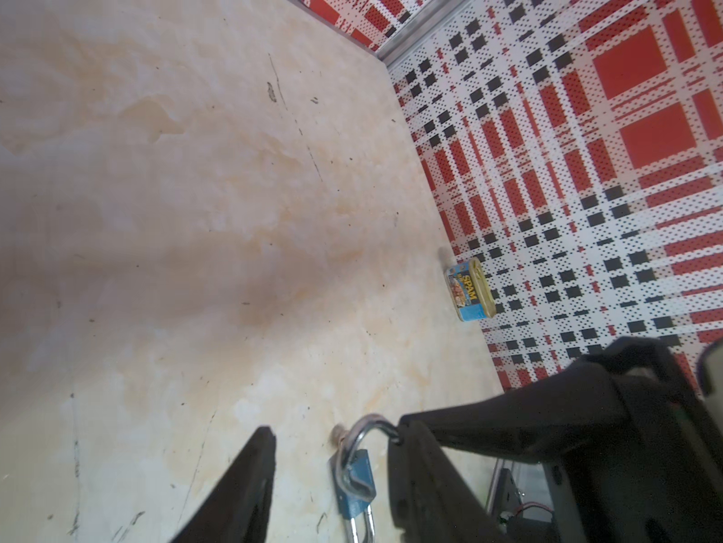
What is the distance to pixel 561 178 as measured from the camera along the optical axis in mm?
576

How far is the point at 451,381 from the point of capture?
0.47 metres

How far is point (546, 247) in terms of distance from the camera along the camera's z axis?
612 mm

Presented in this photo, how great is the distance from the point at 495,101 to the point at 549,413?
628mm

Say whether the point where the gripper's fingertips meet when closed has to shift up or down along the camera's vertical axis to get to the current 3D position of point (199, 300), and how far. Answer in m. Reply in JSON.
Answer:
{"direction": "up", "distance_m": 0.032}

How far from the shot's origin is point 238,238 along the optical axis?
238mm

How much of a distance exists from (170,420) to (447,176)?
2.118 feet

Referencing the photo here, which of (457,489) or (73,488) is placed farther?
(73,488)

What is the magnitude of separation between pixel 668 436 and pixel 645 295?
0.59 meters

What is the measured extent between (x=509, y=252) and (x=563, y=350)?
8.18 inches

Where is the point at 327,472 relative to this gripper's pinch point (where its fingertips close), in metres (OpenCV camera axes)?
(-0.021, 0.102, 0.152)

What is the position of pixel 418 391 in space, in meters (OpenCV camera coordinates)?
(0.069, 0.139, 0.387)

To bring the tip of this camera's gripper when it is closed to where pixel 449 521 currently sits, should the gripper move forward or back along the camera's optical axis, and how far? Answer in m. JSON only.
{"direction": "back", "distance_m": 0.031}

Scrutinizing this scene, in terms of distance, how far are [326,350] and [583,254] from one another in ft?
1.77

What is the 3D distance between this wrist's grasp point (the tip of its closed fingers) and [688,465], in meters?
0.11

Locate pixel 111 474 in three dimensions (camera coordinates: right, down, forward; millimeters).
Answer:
(-125, 94, 144)

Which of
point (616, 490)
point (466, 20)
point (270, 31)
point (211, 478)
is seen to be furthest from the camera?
point (466, 20)

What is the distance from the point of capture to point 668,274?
53.4 cm

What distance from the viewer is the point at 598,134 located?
1.764 ft

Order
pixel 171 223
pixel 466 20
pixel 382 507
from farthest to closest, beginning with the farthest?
pixel 466 20 > pixel 382 507 > pixel 171 223

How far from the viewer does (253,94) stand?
0.30 meters

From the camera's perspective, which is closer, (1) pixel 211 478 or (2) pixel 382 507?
(1) pixel 211 478

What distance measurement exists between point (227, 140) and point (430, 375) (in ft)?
1.17

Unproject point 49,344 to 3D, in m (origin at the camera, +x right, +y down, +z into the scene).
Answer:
(-0.151, 0.033, 0.137)

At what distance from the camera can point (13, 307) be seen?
13.1cm

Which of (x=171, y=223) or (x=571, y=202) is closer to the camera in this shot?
(x=171, y=223)

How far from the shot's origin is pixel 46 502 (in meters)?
0.12
